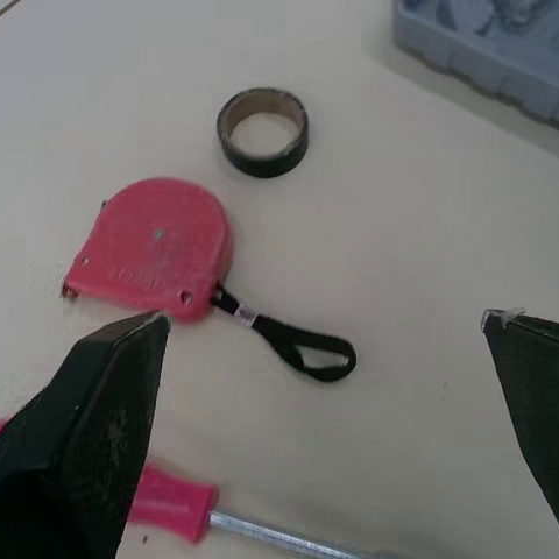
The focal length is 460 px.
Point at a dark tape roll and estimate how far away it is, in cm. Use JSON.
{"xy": [259, 99], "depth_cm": 22.1}
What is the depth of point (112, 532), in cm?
6.9
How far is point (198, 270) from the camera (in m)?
0.182
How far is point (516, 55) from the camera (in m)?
0.214
